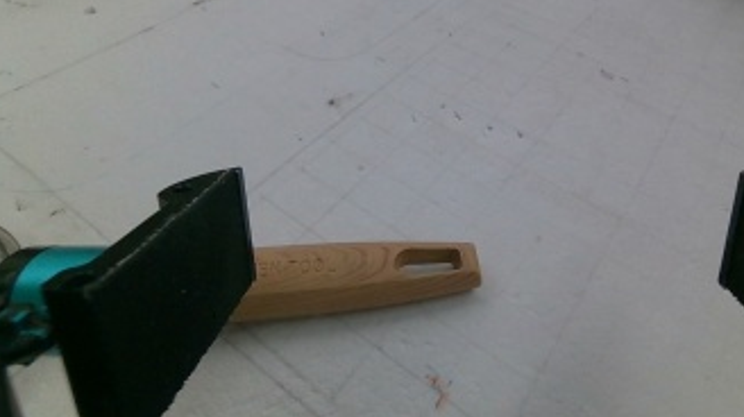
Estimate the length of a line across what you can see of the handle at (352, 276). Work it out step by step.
Physical size ~ 2.1 cm
Edges: (350, 244), (356, 311)
Size in the image = sqrt((356 - 350)**2 + (311 - 244)**2) = 67 px
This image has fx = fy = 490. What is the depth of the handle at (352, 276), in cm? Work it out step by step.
Depth = focal length * physical size / size in the image = 490 * 2.1 / 67 = 15.4 cm
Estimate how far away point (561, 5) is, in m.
0.323
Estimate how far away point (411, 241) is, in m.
0.181
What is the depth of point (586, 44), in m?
0.292
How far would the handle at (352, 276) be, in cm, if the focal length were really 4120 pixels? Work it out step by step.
Depth = focal length * physical size / size in the image = 4120 * 2.1 / 67 = 129.1 cm
